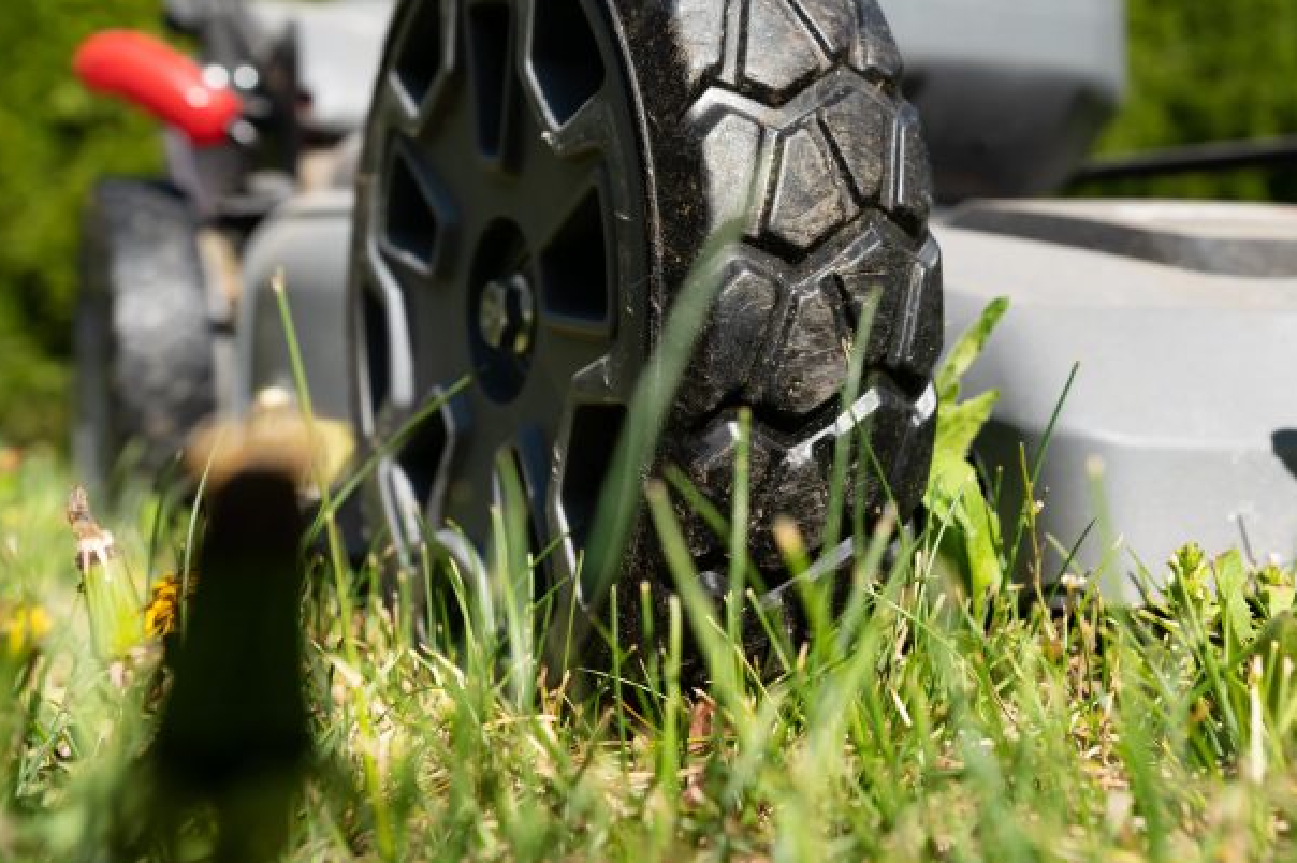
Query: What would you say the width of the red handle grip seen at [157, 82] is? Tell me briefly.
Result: I'd put it at 3.3 cm.
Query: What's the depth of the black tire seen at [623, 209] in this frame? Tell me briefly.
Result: It's about 54.2 cm away.
